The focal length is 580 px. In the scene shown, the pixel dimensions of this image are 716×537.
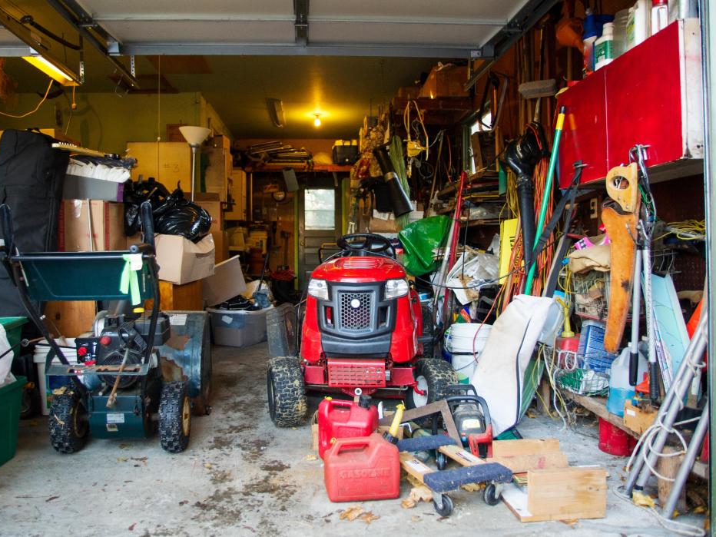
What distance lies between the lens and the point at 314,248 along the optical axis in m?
11.9

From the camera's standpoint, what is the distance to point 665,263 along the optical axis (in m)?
3.03

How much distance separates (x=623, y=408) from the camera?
2.73 metres

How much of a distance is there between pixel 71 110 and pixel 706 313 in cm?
803

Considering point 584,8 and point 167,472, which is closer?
point 167,472

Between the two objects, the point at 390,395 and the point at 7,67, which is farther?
the point at 7,67

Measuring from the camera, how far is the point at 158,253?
500cm

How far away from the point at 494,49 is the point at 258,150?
23.7 feet

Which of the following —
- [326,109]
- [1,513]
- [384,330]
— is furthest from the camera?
[326,109]

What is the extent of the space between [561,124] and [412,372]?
5.59 ft

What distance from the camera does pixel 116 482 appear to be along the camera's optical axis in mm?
2515

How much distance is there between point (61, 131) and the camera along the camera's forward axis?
7.74 meters

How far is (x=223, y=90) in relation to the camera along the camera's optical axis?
7916 mm

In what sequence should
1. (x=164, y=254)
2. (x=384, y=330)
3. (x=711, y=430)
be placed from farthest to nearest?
(x=164, y=254) → (x=384, y=330) → (x=711, y=430)

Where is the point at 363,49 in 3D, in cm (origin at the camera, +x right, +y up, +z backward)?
(3, 143, -379)

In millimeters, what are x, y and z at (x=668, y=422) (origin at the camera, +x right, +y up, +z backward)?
(1161, -576, -2241)

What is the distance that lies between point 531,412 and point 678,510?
1.34 meters

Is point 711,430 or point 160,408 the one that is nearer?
point 711,430

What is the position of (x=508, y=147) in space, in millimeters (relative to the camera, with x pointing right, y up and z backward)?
(1027, 831, -4023)

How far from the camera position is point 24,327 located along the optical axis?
3805mm

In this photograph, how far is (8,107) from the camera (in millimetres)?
7705

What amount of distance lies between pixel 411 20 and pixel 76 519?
3038mm

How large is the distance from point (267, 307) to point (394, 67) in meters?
3.19
